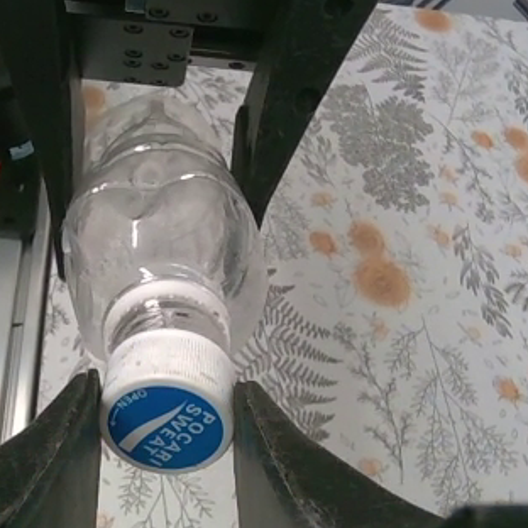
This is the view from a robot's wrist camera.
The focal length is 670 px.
[request] A scan reads the image's pixels row by row starting from the bottom. Which does it reach first, the bottle at [165, 253] or the small round white plastic cap at [168, 391]?
[reply] The small round white plastic cap
[request] If you slide a sheet of paper down over the printed photo from its top edge, which of the small round white plastic cap at [168, 391] or the bottle at [165, 253] gets hidden first?
[reply] The bottle
[request] If the arm's fingers were set just wide enough for the small round white plastic cap at [168, 391], would they be too narrow for the bottle at [165, 253]?
[reply] Yes
